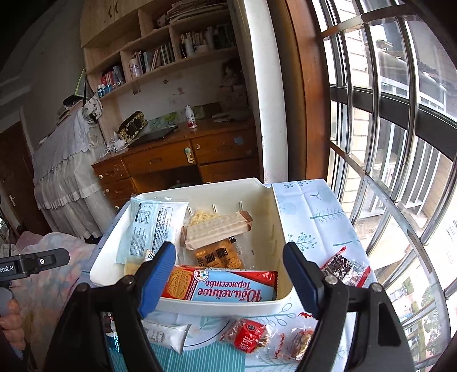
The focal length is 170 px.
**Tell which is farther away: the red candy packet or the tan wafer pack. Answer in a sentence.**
Of the two, the red candy packet and the tan wafer pack, the farther is the tan wafer pack.

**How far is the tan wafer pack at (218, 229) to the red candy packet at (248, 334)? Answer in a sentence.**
The distance of the tan wafer pack from the red candy packet is about 17.7 centimetres.

